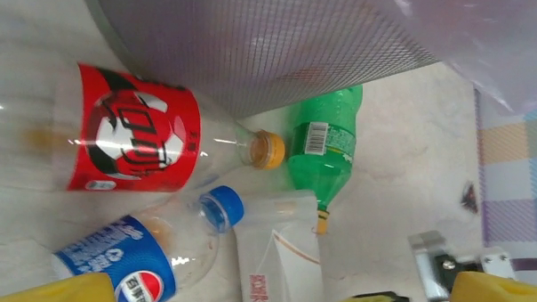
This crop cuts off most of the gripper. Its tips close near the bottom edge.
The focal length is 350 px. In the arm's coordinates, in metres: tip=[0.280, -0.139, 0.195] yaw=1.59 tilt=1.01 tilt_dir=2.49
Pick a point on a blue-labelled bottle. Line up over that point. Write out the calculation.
Blue-labelled bottle: at (124, 269)
Going straight down, the gripper lands at: (116, 275)
Offset right in the image ≈ 0.004 m
Offset up in the image ≈ 0.002 m
Image right, in the arm's axes = (cos(yaw), sin(yaw)) = (cos(1.59), sin(1.59)) = (-0.019, 1.000)
Image up, in the arm's axes = (-sin(yaw), cos(yaw)) = (-1.000, -0.019)
Move = offset right * image right + offset up * image up = 0.004 * (-0.019, 1.000) + 0.002 * (-1.000, -0.019) = (-0.002, 0.004) m
Goal = tip + move = (0.280, -0.139) + (-0.002, 0.004) = (0.278, -0.135) m
Length of the move = sqrt((-0.002)^2 + 0.004^2) = 0.004 m
Already lined up (within 0.02 m)? 0.004 < 0.02, so yes
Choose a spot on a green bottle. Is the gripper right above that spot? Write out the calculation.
Green bottle: at (324, 145)
Going straight down, the gripper lands at: (116, 275)
Offset right in the image ≈ 0.168 m
Offset up in the image ≈ 0.104 m
Image right, in the arm's axes = (cos(yaw), sin(yaw)) = (cos(1.59), sin(1.59)) = (-0.019, 1.000)
Image up, in the arm's axes = (-sin(yaw), cos(yaw)) = (-1.000, -0.019)
Move = offset right * image right + offset up * image up = 0.168 * (-0.019, 1.000) + 0.104 * (-1.000, -0.019) = (-0.107, 0.166) m
Goal = tip + move = (0.280, -0.139) + (-0.107, 0.166) = (0.173, 0.027) m
Length of the move = sqrt((-0.107)^2 + 0.166^2) = 0.197 m
Lined up (within 0.02 m)? 0.197 >= 0.02, so no
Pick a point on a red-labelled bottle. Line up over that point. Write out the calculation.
Red-labelled bottle: at (133, 141)
Going straight down, the gripper lands at: (116, 275)
Offset right in the image ≈ -0.004 m
Offset up in the image ≈ 0.067 m
Image right, in the arm's axes = (cos(yaw), sin(yaw)) = (cos(1.59), sin(1.59)) = (-0.019, 1.000)
Image up, in the arm's axes = (-sin(yaw), cos(yaw)) = (-1.000, -0.019)
Move = offset right * image right + offset up * image up = -0.004 * (-0.019, 1.000) + 0.067 * (-1.000, -0.019) = (-0.067, -0.005) m
Goal = tip + move = (0.280, -0.139) + (-0.067, -0.005) = (0.213, -0.144) m
Length of the move = sqrt((-0.067)^2 + (-0.005)^2) = 0.067 m
Already lined up (within 0.02 m)? 0.067 >= 0.02, so no
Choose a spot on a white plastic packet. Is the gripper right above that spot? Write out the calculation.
White plastic packet: at (280, 274)
Going straight down, the gripper lands at: (116, 275)
Offset right in the image ≈ 0.116 m
Offset up in the image ≈ -0.004 m
Image right, in the arm's axes = (cos(yaw), sin(yaw)) = (cos(1.59), sin(1.59)) = (-0.019, 1.000)
Image up, in the arm's axes = (-sin(yaw), cos(yaw)) = (-1.000, -0.019)
Move = offset right * image right + offset up * image up = 0.116 * (-0.019, 1.000) + (-0.004) * (-1.000, -0.019) = (0.002, 0.116) m
Goal = tip + move = (0.280, -0.139) + (0.002, 0.116) = (0.282, -0.023) m
Length of the move = sqrt(0.002^2 + 0.116^2) = 0.116 m
Lined up (within 0.02 m)? 0.116 >= 0.02, so no
